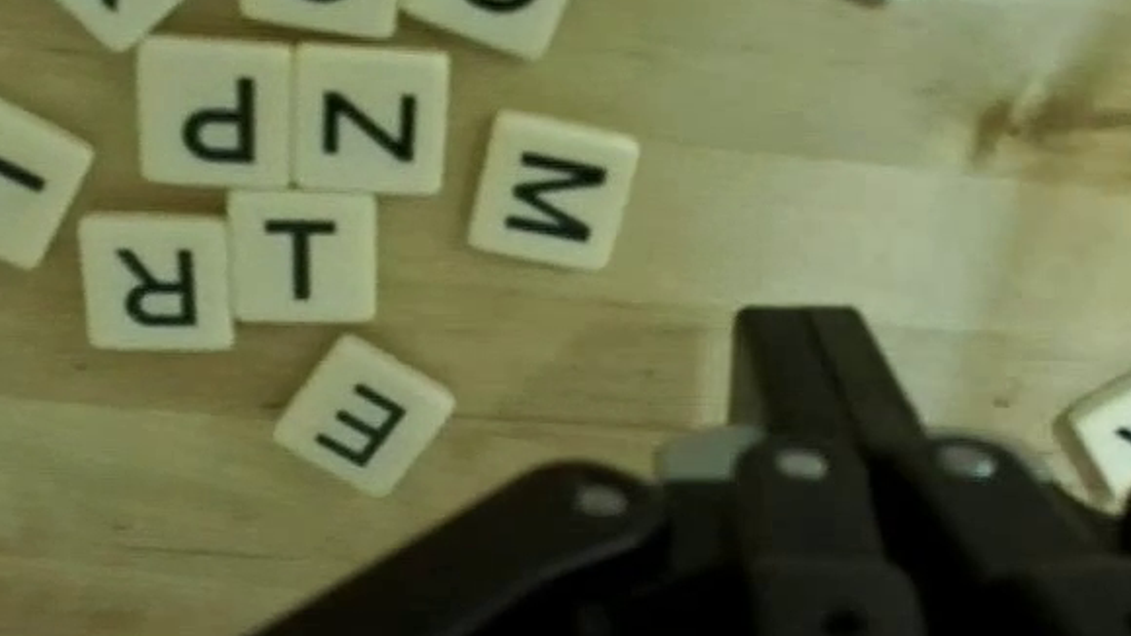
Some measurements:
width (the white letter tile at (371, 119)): 0.018 m
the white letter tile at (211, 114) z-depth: 0.176 m
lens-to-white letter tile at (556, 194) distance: 0.184 m
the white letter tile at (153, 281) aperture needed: 0.018 m
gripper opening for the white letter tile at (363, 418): 0.019 m
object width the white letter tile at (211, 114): 0.019 m
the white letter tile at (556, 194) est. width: 0.019 m
